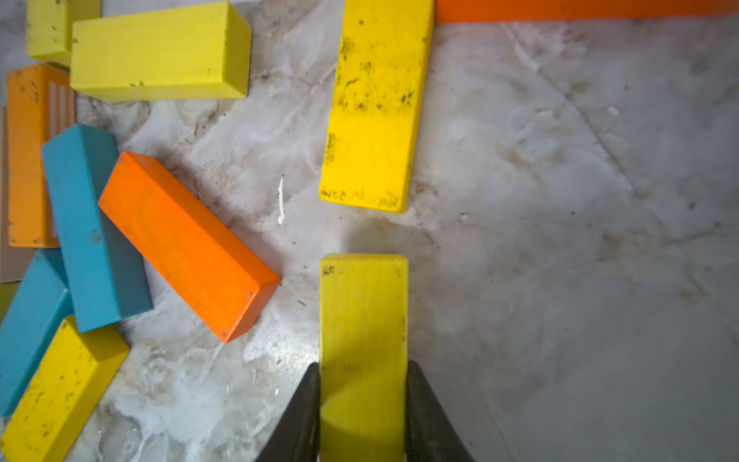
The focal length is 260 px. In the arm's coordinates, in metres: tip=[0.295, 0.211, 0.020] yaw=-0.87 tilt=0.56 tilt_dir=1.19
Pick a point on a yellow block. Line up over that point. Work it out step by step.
Yellow block: pixel (362, 305)
Spot straight below the gripper: (366, 377)
Error right in the picture ≈ 0.003 m
Error up in the picture ≈ 0.028 m
Picture right, in the arm's axes = (cos(yaw), sin(yaw)) = (cos(-0.87), sin(-0.87)) = (0.645, -0.764)
Picture up, in the arm's axes = (-sin(yaw), cos(yaw)) = (0.764, 0.645)
Move = error right × picture right + error up × picture up = 0.003 × (0.645, -0.764) + 0.028 × (0.764, 0.645) = (0.023, 0.016) m
Target = tip + move = (0.295, 0.211) + (0.023, 0.016) = (0.318, 0.227) m
Length of the move = √(0.023² + 0.016²) = 0.028 m
Lined up before moving (within 0.02 m)? 0.028 ≥ 0.02, so no
